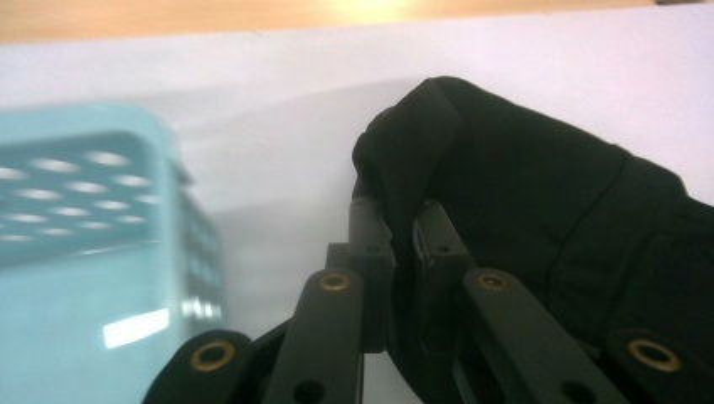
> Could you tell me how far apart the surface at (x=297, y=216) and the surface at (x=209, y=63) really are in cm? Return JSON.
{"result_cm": 10.8}
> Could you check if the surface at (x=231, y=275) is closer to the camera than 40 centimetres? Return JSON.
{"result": true}
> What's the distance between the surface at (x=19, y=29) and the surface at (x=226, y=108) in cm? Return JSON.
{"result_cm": 13.3}
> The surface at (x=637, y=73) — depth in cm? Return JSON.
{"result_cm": 24.6}
